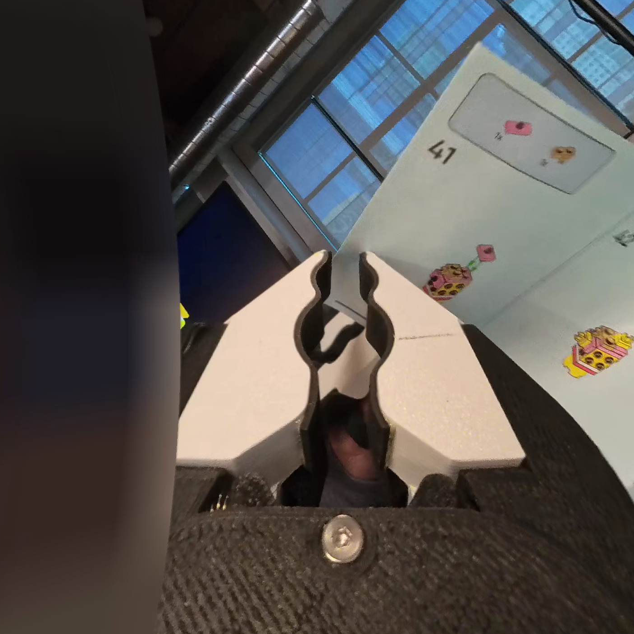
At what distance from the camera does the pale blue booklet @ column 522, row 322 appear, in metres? I'd say 0.15 m.
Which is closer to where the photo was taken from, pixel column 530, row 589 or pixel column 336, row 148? Pixel column 530, row 589.
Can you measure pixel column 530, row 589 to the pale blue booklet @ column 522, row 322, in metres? roughly 0.13 m
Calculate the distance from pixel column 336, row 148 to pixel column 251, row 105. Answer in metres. The distance is about 0.83 m.
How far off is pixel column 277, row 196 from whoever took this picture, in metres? 3.37 m or so.
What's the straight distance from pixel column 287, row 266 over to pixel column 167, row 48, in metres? I get 2.05 m.
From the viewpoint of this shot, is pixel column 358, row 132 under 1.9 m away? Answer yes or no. no
